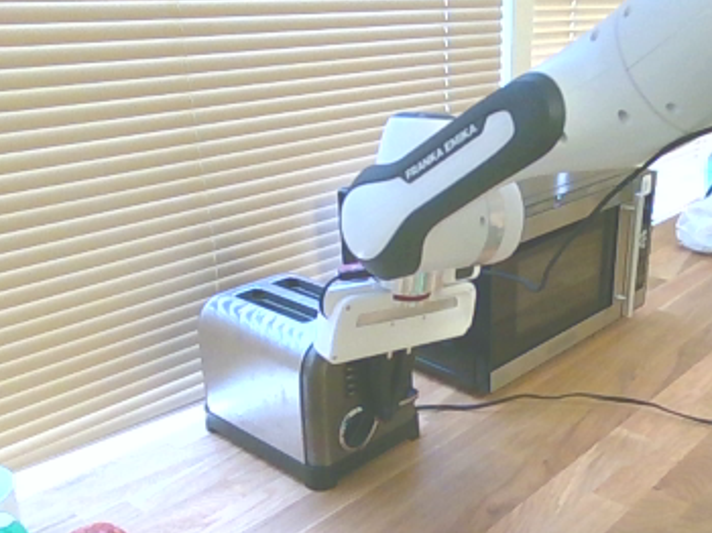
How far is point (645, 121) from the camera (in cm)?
57.4
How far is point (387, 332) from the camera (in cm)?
88.6
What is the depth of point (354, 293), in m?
0.839
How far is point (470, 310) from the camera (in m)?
0.954
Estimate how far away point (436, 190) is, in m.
0.655
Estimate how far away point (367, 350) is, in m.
0.878
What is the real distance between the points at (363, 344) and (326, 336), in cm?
4.4
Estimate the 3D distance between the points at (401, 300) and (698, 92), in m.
0.409
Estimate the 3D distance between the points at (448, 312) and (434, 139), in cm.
30.8
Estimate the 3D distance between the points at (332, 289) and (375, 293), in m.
0.046
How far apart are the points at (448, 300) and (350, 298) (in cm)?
13.7
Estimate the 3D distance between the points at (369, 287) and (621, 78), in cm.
37.9
